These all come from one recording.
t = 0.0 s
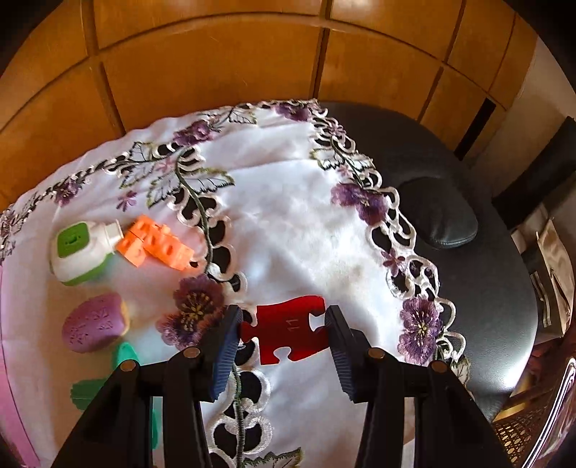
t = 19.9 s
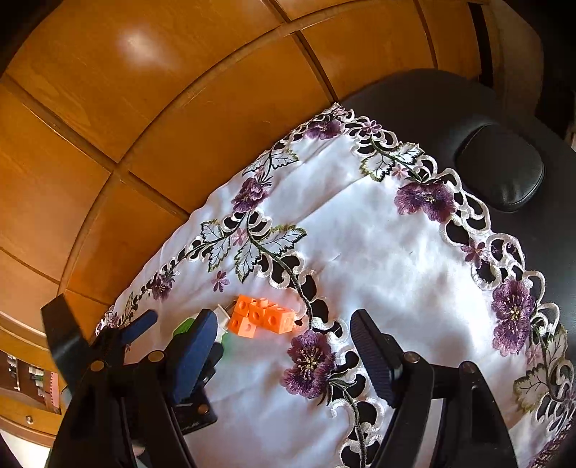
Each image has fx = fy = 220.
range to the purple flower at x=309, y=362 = 17.2 centimeters
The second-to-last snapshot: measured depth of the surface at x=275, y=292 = 16.0 centimeters
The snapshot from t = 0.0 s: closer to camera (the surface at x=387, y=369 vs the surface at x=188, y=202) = the surface at x=387, y=369
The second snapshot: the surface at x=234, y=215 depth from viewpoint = 29.8 centimeters
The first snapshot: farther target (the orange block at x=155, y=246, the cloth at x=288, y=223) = the cloth
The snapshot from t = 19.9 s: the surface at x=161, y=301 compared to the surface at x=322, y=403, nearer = the surface at x=322, y=403
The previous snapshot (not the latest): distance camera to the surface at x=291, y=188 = 21.1 centimeters
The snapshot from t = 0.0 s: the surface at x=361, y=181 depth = 22.9 centimeters
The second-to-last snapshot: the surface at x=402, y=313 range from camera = 15.9 centimeters
